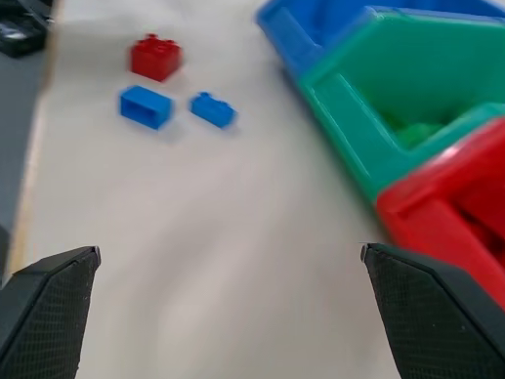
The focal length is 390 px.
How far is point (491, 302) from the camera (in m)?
0.067
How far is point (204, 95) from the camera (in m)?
0.280
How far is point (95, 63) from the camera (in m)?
0.313
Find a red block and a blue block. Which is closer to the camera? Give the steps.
Red block: at (154, 57), depth ≈ 30.0 cm
Blue block: at (144, 105), depth ≈ 25.6 cm
Depths: 25.6 < 30.0
Closer to the camera: blue block
